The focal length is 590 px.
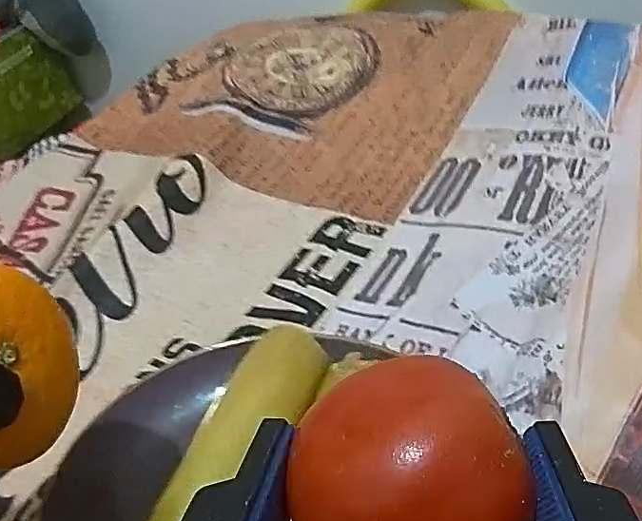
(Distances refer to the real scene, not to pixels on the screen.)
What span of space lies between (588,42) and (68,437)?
45.2 cm

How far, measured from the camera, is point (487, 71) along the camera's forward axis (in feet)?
1.429

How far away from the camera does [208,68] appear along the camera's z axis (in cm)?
48.9

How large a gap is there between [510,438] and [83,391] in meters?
0.259

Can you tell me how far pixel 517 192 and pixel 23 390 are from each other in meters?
0.276

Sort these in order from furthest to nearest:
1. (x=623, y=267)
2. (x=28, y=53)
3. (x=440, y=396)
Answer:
(x=28, y=53) > (x=623, y=267) > (x=440, y=396)

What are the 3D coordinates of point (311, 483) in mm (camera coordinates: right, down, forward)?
(-2, 38, 95)

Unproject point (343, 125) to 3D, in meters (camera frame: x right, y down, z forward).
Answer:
(0.015, -0.100, 0.427)

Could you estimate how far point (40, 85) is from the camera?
1.408 metres

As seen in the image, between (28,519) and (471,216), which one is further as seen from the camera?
(471,216)

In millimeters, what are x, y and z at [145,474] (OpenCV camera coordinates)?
(-78, 90, 234)

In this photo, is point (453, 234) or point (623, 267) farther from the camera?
point (453, 234)

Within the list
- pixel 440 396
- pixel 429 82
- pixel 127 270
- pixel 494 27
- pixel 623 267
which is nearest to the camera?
pixel 440 396

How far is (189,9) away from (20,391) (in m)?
1.365

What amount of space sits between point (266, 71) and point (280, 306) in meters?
0.242

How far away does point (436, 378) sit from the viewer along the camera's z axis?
0.332 feet

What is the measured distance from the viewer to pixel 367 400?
0.100 meters

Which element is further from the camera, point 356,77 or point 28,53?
point 28,53

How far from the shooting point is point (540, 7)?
1071 millimetres

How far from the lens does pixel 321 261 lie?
33.0 cm

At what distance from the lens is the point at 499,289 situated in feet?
0.921

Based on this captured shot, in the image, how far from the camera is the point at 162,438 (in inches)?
9.62

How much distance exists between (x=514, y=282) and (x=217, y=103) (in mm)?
275
